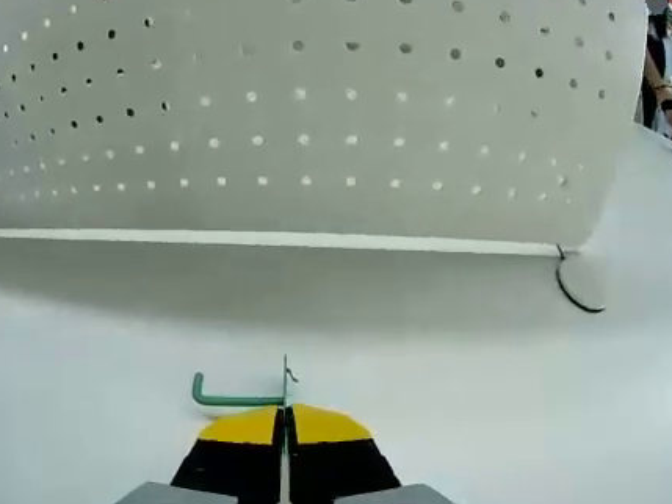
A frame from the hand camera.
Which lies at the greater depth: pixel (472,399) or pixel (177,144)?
That's pixel (177,144).

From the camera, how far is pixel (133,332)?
It's 6.3 inches away.

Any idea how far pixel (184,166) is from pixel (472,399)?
~8.1 inches

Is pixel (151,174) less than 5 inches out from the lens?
No.

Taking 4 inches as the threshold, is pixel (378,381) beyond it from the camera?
Yes.

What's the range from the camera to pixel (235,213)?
Pixel (235,213) sits about 8.1 inches away.

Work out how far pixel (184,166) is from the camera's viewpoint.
The depth is 7.2 inches.

